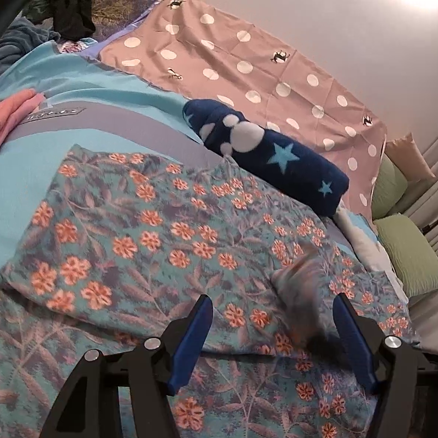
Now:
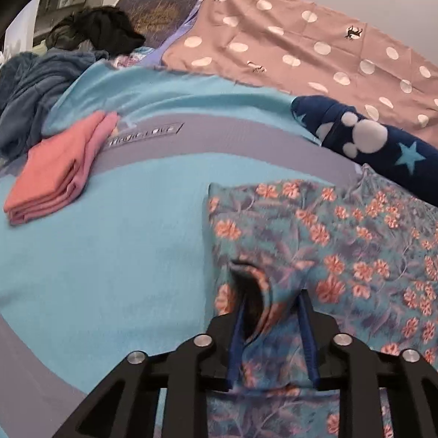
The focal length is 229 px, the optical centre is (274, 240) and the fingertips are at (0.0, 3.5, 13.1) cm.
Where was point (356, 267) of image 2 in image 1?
[174, 225]
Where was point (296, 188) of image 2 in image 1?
[141, 158]
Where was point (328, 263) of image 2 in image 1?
[145, 215]
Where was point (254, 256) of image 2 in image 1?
[79, 193]
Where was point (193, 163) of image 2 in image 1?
[74, 134]
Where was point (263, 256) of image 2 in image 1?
[87, 196]
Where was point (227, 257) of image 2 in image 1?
[57, 186]
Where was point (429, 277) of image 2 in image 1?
[275, 257]
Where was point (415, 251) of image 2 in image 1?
[262, 232]
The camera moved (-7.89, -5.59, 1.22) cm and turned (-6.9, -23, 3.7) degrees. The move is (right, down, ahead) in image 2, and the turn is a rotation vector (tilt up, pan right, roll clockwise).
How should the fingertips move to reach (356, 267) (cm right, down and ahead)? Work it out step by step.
Match in image 1: (174, 225)
Lens distortion: too large to triangulate
Depth ≈ 18.6 cm
Right of the camera ≈ 7.0 cm
Down from the camera ≈ 2.4 cm
Offset = (right, down, depth) - fingertips = (7.0, 2.4, 18.6) - (0.0, 3.5, 13.1) = (7.0, -1.1, 5.5) cm
Between the fingers? no
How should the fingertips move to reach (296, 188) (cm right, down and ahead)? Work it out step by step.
Match in image 1: (141, 158)
Lens distortion: too large to triangulate
Depth ≈ 21.4 cm
Right of the camera = (x - centre x) × depth / focal length = (296 - 274) × 21.4 / 229 = 2.1 cm
Down from the camera = (y - centre y) × depth / focal length = (188 - 240) × 21.4 / 229 = -4.9 cm
Offset = (right, down, depth) - fingertips = (2.1, -4.9, 21.4) - (0.0, 3.5, 13.1) = (2.1, -8.4, 8.3) cm
Between the fingers? no
